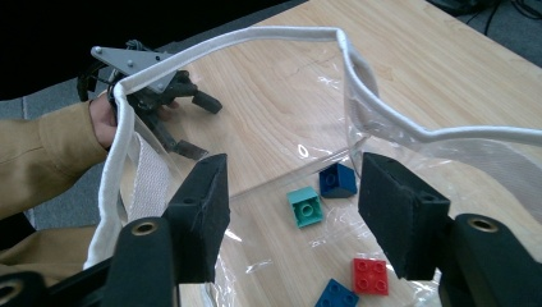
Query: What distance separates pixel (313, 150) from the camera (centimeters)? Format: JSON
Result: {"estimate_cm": 36.5}
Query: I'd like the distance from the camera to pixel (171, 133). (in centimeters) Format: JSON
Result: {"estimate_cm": 40.3}
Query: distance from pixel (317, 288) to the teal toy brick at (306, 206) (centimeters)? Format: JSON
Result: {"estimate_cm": 8.5}
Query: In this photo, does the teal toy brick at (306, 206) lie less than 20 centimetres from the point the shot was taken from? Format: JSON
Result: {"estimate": false}
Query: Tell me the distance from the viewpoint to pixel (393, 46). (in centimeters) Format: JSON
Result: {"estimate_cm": 45.1}
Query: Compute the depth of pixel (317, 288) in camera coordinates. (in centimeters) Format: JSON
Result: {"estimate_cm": 28.2}
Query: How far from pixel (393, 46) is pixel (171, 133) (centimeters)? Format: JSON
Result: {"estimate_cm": 37.7}
